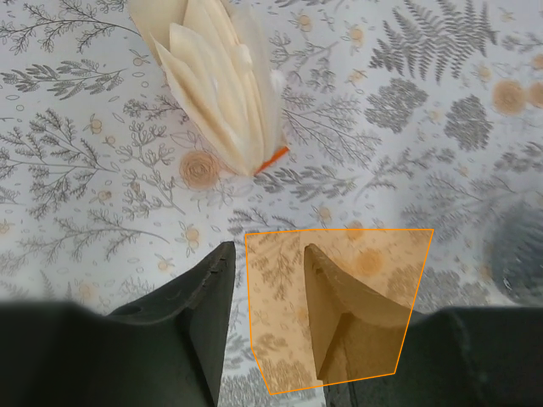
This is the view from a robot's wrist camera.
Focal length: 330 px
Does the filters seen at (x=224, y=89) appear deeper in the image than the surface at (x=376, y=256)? no
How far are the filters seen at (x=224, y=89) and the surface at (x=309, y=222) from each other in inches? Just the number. 6.6
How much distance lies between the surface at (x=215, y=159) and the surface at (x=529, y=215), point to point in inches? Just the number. 14.5
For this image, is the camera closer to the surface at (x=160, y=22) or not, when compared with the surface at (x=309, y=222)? yes
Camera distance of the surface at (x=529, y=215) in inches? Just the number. 15.2
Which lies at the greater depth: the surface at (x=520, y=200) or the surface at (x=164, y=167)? surface at (x=520, y=200)
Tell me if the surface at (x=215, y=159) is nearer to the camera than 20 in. yes
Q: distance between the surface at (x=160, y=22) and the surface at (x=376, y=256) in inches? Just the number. 11.6
